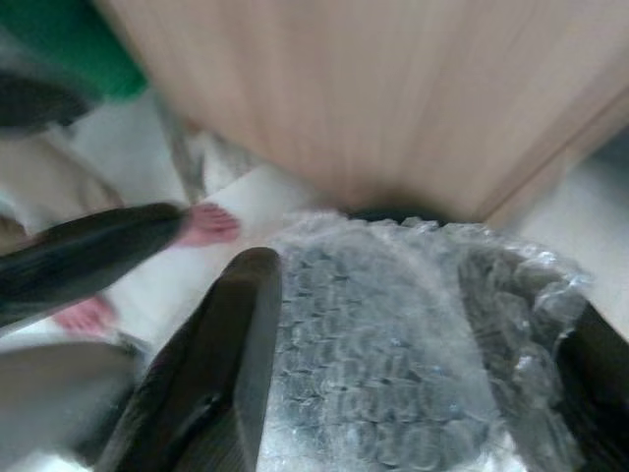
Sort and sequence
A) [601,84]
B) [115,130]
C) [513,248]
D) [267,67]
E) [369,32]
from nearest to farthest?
1. [513,248]
2. [601,84]
3. [369,32]
4. [267,67]
5. [115,130]

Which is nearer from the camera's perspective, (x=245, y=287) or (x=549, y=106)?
(x=245, y=287)

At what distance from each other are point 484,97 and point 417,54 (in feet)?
0.20

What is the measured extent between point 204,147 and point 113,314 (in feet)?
1.17

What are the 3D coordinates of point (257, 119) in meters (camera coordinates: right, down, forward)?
(-0.083, -0.162, 0.583)

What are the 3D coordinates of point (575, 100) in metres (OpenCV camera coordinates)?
(0.168, -0.083, 0.254)

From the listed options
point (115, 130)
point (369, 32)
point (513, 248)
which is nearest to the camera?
point (513, 248)

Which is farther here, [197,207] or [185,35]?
[197,207]

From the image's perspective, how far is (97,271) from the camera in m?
0.14

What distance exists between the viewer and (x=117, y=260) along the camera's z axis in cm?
14.2

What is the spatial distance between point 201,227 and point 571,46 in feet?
2.03

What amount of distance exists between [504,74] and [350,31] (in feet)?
0.38

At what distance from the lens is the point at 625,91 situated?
23.1cm

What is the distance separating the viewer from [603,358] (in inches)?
2.57

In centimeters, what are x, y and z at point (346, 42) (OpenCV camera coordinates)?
(2.6, -15.0, 31.7)

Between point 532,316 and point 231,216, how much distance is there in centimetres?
68.7

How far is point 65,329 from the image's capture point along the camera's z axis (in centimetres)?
70.0

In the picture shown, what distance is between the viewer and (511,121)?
0.994 feet

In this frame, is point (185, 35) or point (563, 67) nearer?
point (563, 67)

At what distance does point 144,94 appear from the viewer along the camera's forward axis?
0.85 meters

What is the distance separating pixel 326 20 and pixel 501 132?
0.16 m

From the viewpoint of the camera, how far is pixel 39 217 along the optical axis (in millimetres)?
571

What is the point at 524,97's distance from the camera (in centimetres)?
27.5
